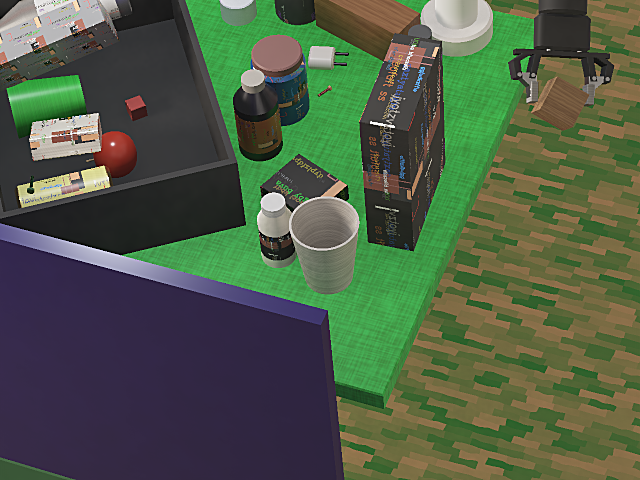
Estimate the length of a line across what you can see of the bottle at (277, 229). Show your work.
Real span: about 3.6 cm
Edges: (259, 232), (288, 228)
Apparent span = sqrt((288 - 259)^2 + (232 - 228)^2) = 29 px
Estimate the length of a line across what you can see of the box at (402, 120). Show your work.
Real span: about 26.9 cm
Edges: (402, 34), (402, 248)
Apparent span = 248 - 34 = 214 px
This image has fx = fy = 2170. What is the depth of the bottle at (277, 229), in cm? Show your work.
Distance from the camera = focal length * real span / apparent span = 2170 * 3.6 / 29 = 269.4 cm
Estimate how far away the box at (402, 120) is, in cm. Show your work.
Distance from the camera = focal length * real span / apparent span = 2170 * 26.9 / 214 = 272.8 cm
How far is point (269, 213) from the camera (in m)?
2.63
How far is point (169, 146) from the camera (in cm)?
284.2
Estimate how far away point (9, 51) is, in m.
2.74
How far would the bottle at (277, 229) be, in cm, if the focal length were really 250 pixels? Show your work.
Distance from the camera = focal length * real span / apparent span = 250 * 3.6 / 29 = 31.0 cm
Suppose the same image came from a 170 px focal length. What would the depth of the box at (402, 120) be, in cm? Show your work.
Distance from the camera = focal length * real span / apparent span = 170 * 26.9 / 214 = 21.4 cm
